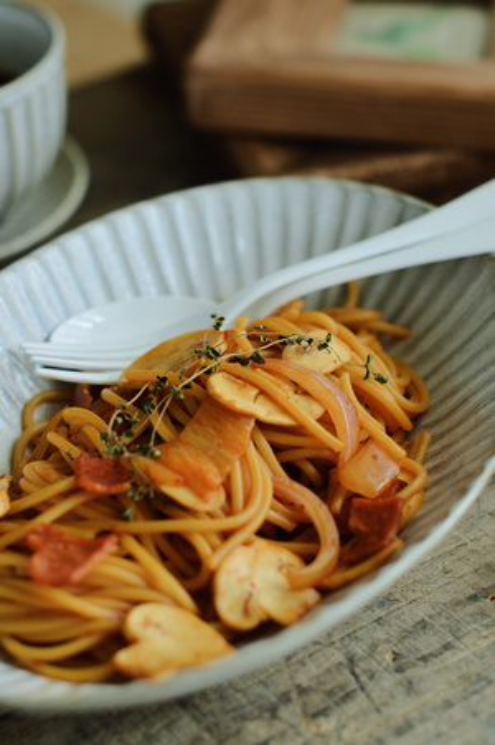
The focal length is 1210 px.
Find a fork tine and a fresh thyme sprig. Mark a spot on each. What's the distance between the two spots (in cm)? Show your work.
Fork tine: at (81, 362), depth ~ 43.4 cm
Fresh thyme sprig: at (167, 395), depth ~ 40.1 cm
Offset in the image plane ~ 3.5 cm
Depth offset = 43.4 - 40.1 = 3.3 cm
Total distance = sqrt(offset in the image plane**2 + depth offset**2) = sqrt(3.5**2 + 3.3**2) = 4.8 cm
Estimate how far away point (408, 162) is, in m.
0.556
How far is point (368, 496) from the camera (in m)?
0.377
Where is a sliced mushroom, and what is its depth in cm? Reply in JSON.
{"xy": [165, 641], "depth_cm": 33.0}
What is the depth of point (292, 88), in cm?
56.6
